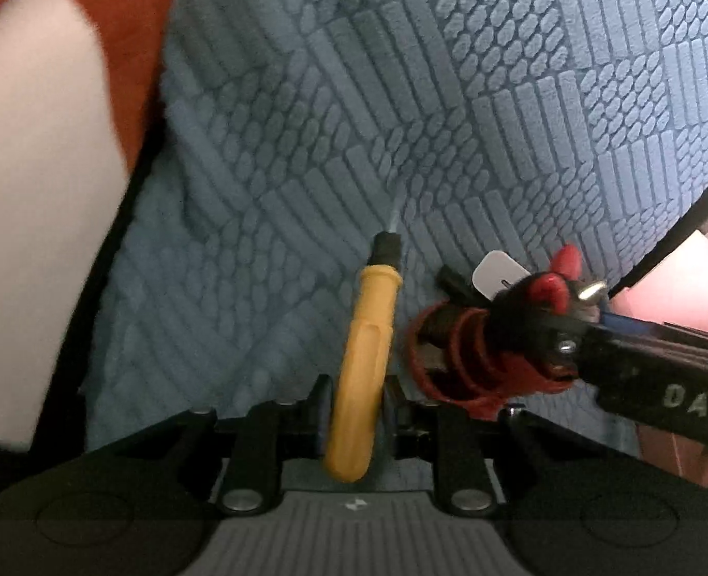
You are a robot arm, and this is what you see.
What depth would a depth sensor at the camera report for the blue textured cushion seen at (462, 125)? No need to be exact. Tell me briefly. It's 167 millimetres away.
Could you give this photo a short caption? Gripper closing around a yellow tool
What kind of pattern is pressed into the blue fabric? Patches of stripes and small ovals
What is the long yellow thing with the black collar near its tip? A screwdriver
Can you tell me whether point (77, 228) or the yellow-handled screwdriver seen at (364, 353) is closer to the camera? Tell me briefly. Point (77, 228) sits closer.
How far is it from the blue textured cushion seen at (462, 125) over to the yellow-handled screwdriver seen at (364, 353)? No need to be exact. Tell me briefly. About 114 millimetres apart.
